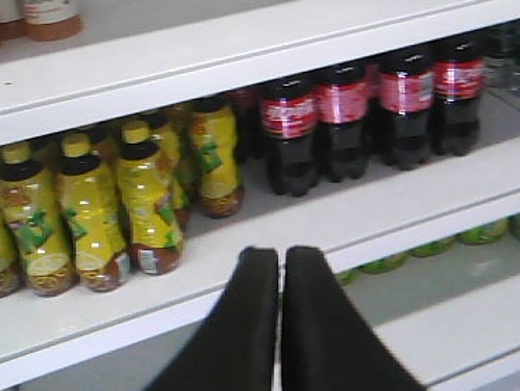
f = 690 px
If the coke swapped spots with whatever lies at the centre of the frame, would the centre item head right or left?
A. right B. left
A. right
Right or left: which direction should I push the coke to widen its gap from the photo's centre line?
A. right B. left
A. right
